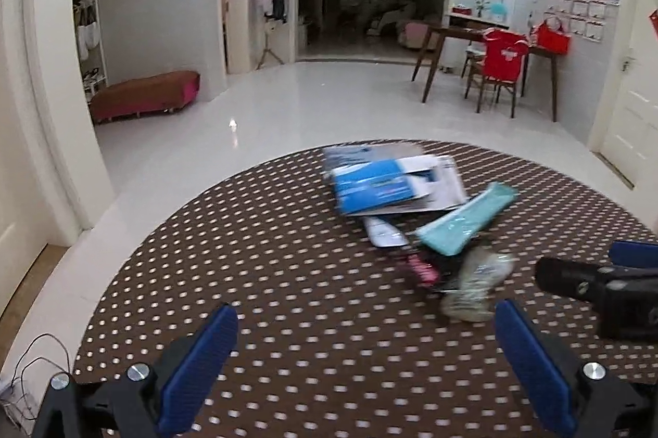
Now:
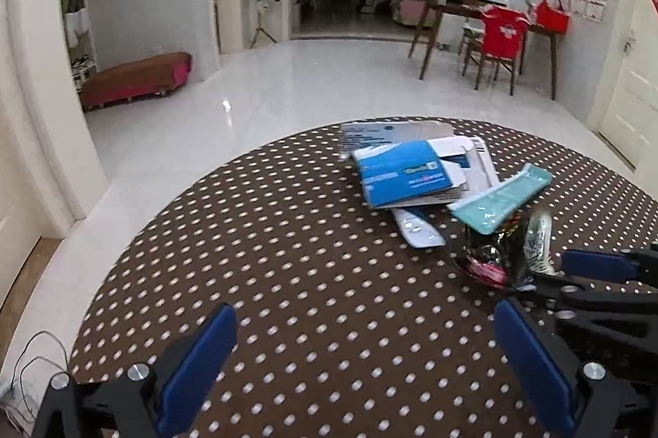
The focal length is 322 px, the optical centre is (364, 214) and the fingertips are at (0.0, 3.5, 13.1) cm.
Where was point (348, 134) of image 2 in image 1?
[330, 156]
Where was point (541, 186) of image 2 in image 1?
[503, 204]
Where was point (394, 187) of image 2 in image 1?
[363, 198]
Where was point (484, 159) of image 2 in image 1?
[450, 175]
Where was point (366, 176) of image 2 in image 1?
[340, 190]
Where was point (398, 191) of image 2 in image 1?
[367, 201]
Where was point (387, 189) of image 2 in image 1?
[358, 199]
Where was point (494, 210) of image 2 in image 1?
[456, 232]
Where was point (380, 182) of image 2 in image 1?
[351, 194]
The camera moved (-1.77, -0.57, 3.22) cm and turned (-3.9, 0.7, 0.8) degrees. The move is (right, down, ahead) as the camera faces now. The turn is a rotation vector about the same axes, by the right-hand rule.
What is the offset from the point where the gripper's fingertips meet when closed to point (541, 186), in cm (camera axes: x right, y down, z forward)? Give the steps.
Match in image 1: (503, 204)
Lens distortion: too large to triangulate
Depth by eye ~ 25.3 cm
Right of the camera ~ 15.6 cm
Down from the camera ~ -2.4 cm
Offset = (right, down, depth) - fingertips = (15.6, -2.4, 25.3) - (0.0, 3.5, 13.1) = (15.6, -5.9, 12.2) cm
Is that point where the fingertips would close? no
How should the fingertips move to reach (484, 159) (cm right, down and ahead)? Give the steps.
Match in image 1: (450, 175)
Lens distortion: too large to triangulate
Depth by eye ~ 24.1 cm
Right of the camera ~ 9.6 cm
Down from the camera ~ -4.3 cm
Offset = (right, down, depth) - fingertips = (9.6, -4.3, 24.1) - (0.0, 3.5, 13.1) = (9.6, -7.8, 11.0) cm
Is that point where the fingertips would close? no
